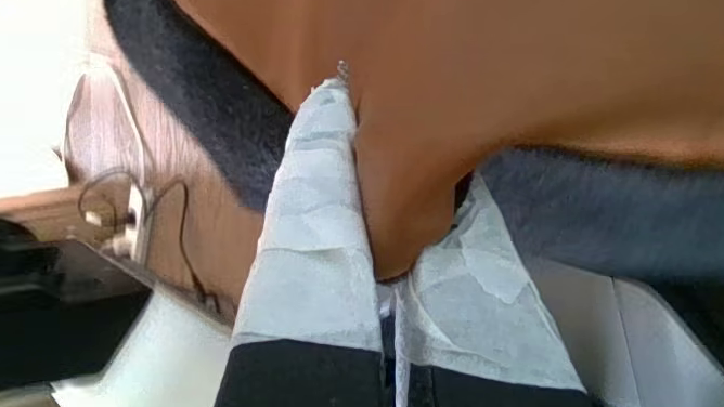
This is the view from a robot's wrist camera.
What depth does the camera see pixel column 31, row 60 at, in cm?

Somewhere near 194.5 cm.

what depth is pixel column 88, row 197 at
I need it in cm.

153.2 cm, roughly.

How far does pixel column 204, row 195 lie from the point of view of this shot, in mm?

1357 mm or so.

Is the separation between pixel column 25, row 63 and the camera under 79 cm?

No

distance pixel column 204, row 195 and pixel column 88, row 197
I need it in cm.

roughly 35.3 cm

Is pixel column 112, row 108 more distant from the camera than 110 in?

No

